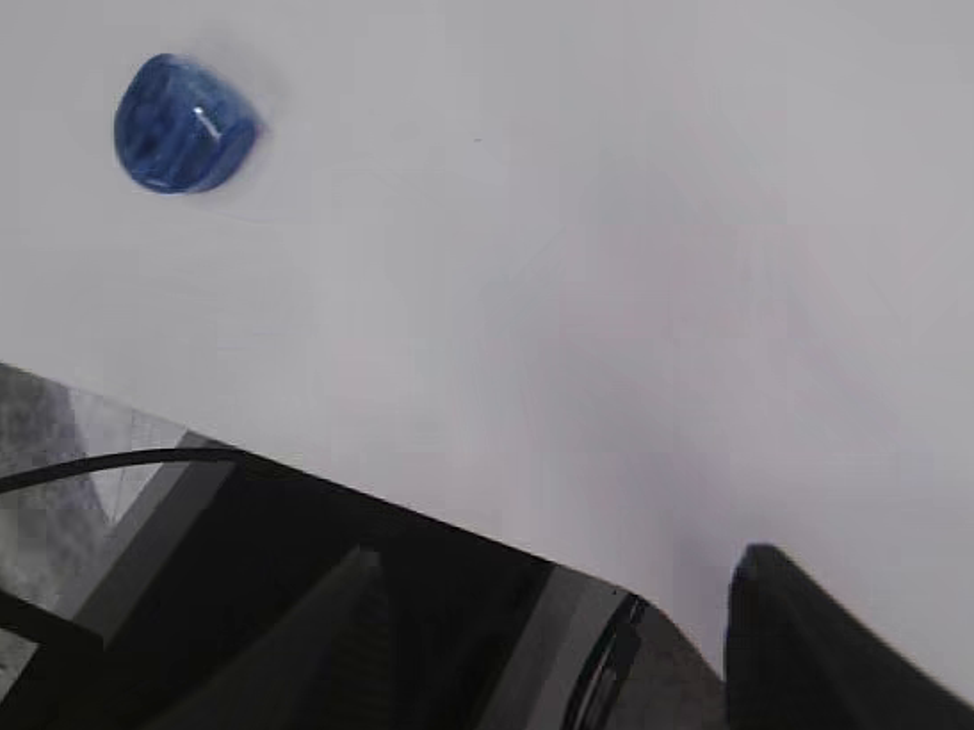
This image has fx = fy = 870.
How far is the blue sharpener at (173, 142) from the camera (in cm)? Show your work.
True size ≈ 4.3 cm
Edge pixels: (143, 188), (217, 77)
Size in the image = √((217 − 143)² + (188 − 77)²) = 133 px
Distance from the camera = focal length × true size ÷ size in the image = 870 × 4.3 ÷ 133 = 28.1 cm
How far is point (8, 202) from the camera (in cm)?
31.3
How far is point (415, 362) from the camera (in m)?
0.306
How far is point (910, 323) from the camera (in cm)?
28.3
